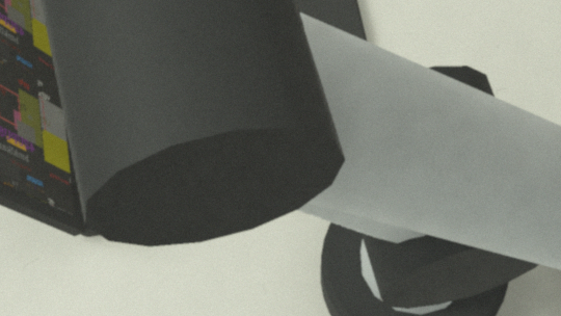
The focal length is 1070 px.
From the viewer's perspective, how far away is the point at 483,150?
1.411 ft

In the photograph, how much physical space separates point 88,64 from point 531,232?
0.748 ft

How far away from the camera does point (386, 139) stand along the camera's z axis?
39.0 centimetres

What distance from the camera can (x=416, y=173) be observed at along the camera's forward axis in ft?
1.338

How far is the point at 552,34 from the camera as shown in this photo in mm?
746

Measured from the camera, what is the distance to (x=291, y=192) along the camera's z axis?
1.201 ft

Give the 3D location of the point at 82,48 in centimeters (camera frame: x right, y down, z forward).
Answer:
(-6.2, -3.4, 33.7)

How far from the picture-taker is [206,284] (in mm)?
678

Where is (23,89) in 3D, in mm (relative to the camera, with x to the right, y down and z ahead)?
(-160, -42, 668)

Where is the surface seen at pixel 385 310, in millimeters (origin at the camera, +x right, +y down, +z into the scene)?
(62, 90, 633)

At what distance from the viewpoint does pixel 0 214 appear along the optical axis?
700mm

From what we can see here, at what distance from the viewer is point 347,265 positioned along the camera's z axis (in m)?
0.645

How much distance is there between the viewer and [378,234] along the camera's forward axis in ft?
1.581
